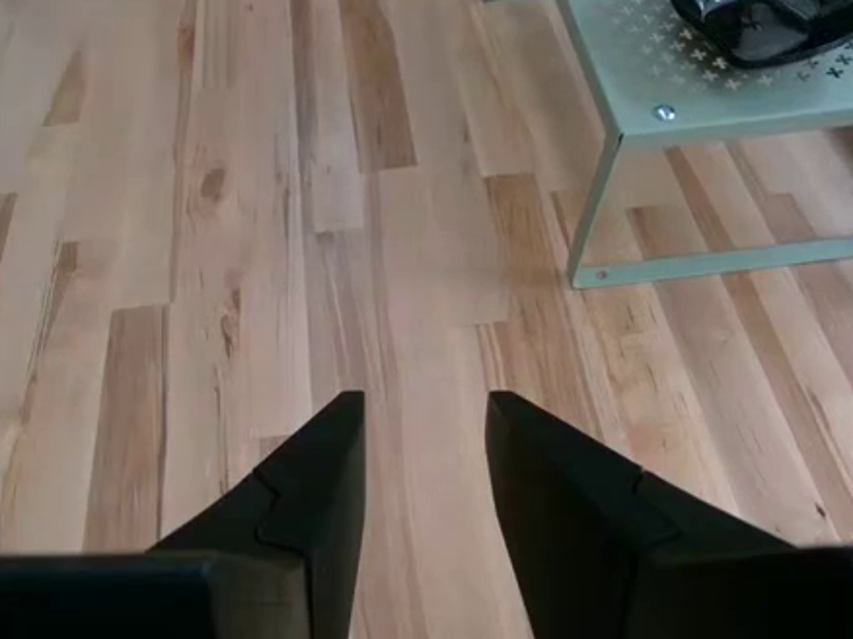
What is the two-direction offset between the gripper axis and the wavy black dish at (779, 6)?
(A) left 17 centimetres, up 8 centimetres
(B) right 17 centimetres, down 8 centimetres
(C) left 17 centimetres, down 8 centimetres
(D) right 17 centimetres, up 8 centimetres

D

